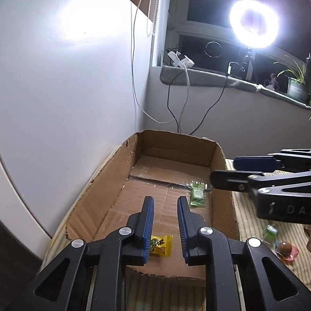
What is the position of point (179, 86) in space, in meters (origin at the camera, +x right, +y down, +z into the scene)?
(0.094, -0.282, 0.600)

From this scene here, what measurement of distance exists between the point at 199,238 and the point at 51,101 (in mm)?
212

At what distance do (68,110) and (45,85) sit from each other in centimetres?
6.2

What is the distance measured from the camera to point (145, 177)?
286 mm

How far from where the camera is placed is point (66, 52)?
156 mm

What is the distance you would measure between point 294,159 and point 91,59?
320mm

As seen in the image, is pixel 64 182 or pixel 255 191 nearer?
pixel 255 191

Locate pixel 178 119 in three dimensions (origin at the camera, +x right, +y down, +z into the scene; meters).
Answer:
(0.101, -0.157, 0.676)

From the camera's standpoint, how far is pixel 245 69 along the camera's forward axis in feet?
1.970

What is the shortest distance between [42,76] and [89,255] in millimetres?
187

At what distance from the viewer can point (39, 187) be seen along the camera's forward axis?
0.161 m

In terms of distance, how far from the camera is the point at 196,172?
310 millimetres

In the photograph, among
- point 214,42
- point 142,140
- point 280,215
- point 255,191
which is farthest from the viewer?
point 214,42

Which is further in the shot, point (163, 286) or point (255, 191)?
point (163, 286)

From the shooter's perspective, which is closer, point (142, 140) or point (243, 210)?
point (243, 210)

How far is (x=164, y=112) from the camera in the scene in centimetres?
67.1

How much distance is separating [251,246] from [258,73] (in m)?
1.540

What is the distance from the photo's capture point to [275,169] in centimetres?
13.4

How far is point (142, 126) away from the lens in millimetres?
663

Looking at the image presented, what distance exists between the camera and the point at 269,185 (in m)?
0.086

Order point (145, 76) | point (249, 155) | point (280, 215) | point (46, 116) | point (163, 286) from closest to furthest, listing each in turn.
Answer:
point (280, 215) → point (163, 286) → point (46, 116) → point (145, 76) → point (249, 155)

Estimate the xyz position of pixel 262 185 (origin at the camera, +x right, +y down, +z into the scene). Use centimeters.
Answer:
(7.4, 2.1, 9.0)

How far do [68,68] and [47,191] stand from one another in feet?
0.564
